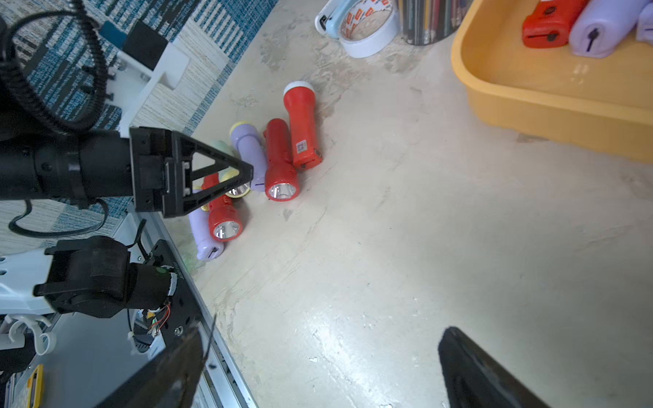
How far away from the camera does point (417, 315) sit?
22.7 cm

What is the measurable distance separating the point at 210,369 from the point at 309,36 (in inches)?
20.85

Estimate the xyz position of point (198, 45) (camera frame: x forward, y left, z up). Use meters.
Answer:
(0.566, 0.296, 0.344)

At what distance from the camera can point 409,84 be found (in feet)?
1.036

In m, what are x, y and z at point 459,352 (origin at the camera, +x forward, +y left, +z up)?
(0.084, -0.045, -0.047)

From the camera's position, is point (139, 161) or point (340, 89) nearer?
point (139, 161)

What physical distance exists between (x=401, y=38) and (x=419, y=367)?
0.374 m

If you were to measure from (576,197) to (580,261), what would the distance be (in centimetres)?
4.8

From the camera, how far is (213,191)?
23.0 centimetres

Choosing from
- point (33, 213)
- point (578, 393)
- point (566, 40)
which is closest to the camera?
point (578, 393)

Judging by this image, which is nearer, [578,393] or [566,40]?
[578,393]

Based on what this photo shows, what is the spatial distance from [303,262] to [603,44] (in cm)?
33.5

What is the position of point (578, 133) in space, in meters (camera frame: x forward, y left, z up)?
(0.186, -0.188, 0.049)

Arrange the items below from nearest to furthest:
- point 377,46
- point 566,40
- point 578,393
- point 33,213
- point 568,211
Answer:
point 578,393 → point 568,211 → point 566,40 → point 377,46 → point 33,213

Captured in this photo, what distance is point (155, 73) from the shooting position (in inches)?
8.80

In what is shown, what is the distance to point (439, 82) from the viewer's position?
0.972 feet

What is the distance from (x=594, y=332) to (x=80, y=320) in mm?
834

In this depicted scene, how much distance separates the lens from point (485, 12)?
22.5cm

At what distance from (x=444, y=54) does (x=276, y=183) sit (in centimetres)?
25.6

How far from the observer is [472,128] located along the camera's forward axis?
0.850 ft

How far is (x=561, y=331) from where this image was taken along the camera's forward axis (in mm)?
180

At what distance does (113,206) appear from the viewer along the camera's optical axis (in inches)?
23.55
